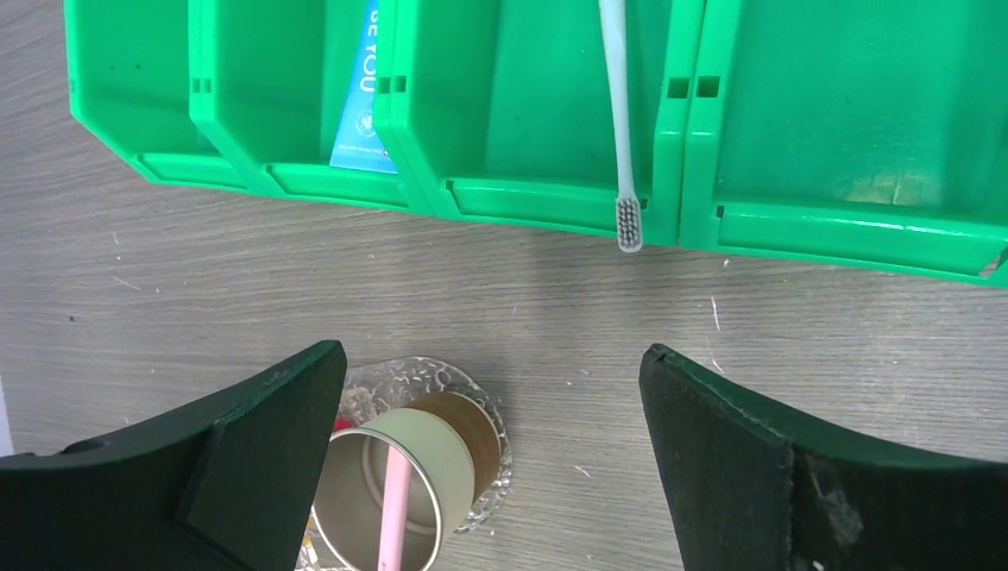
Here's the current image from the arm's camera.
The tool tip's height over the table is 0.137 m.
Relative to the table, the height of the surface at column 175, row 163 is 0.043 m.
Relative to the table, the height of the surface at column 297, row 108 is 0.024 m.
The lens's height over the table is 0.269 m.
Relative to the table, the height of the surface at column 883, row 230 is 0.045 m.
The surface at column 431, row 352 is 0.000 m above the table.
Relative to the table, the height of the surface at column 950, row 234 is 0.046 m.
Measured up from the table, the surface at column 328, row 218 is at 0.000 m.
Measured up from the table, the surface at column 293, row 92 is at 0.027 m.
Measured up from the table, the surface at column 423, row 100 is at 0.071 m.
